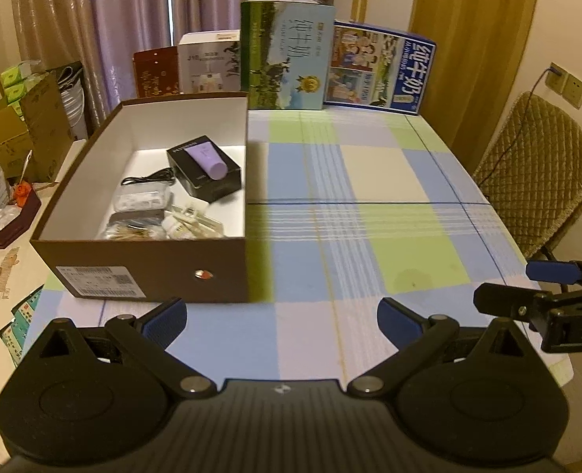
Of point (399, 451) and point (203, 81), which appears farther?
point (203, 81)

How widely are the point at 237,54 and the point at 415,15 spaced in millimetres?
502

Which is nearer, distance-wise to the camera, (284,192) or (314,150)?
(284,192)

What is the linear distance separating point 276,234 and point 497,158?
35.80 inches

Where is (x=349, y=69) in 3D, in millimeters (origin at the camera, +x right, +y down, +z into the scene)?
(144, -405, 623)

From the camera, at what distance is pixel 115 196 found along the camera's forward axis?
392 mm

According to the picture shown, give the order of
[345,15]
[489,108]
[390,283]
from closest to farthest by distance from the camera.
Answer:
1. [390,283]
2. [489,108]
3. [345,15]

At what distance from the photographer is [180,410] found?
5.0 cm

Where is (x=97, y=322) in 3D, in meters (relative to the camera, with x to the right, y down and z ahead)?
(-0.233, 0.106, 0.289)

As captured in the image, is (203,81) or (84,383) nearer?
(84,383)

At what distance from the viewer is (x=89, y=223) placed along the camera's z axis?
0.352 meters

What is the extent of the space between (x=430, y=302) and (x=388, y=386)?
0.338 metres

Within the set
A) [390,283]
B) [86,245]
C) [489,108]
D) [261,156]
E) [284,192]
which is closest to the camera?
[86,245]

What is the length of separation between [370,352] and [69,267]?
0.346m

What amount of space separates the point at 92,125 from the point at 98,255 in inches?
63.43

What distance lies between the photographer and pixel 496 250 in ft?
1.385

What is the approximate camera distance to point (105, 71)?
1.174 m

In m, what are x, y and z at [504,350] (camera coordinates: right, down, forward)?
(0.065, 0.035, 0.067)

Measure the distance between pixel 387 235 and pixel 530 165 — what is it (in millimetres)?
719

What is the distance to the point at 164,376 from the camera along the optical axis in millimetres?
60

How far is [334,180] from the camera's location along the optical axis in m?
0.501

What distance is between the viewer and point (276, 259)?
15.09 inches

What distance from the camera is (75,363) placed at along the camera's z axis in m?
0.054
